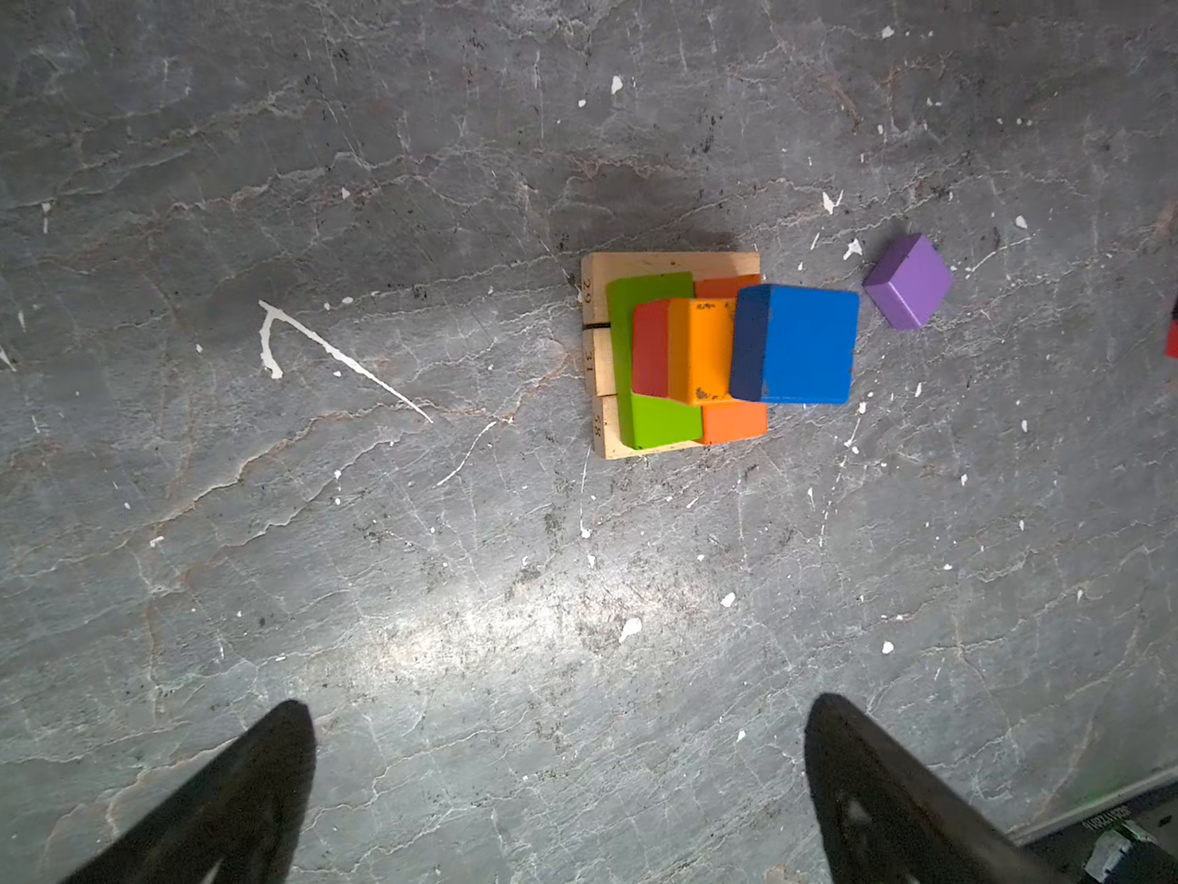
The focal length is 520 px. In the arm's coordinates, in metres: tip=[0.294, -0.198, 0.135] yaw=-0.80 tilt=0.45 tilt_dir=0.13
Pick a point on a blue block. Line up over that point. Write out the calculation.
Blue block: pixel (791, 325)
Spot straight below the gripper: (471, 536)
Gap right in the picture ≈ 0.075 m
Gap up in the picture ≈ 0.074 m
Picture right, in the arm's axes = (cos(yaw), sin(yaw)) = (cos(-0.80), sin(-0.80)) = (0.697, -0.717)
Picture up, in the arm's axes = (-sin(yaw), cos(yaw)) = (0.717, 0.697)
Move = gap right * picture right + gap up * picture up = 0.075 * (0.697, -0.717) + 0.074 * (0.717, 0.697) = (0.105, -0.002) m
New position = tip + move = (0.294, -0.198) + (0.105, -0.002) = (0.399, -0.200) m
Distance to move = sqrt(0.105^2 + (-0.002)^2) = 0.105 m
Lined up to begin with (within 0.02 m)? 0.105 >= 0.02, so no
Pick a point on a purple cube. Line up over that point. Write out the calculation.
Purple cube: pixel (910, 280)
Spot straight below the gripper: (471, 536)
Gap right in the picture ≈ 0.201 m
Gap up in the picture ≈ 0.103 m
Picture right, in the arm's axes = (cos(yaw), sin(yaw)) = (cos(-0.80), sin(-0.80)) = (0.697, -0.717)
Picture up, in the arm's axes = (-sin(yaw), cos(yaw)) = (0.717, 0.697)
Move = gap right * picture right + gap up * picture up = 0.201 * (0.697, -0.717) + 0.103 * (0.717, 0.697) = (0.214, -0.072) m
New position = tip + move = (0.294, -0.198) + (0.214, -0.072) = (0.508, -0.270) m
Distance to move = sqrt(0.214^2 + (-0.072)^2) = 0.226 m
Lined up to begin with (within 0.02 m)? 0.226 >= 0.02, so no
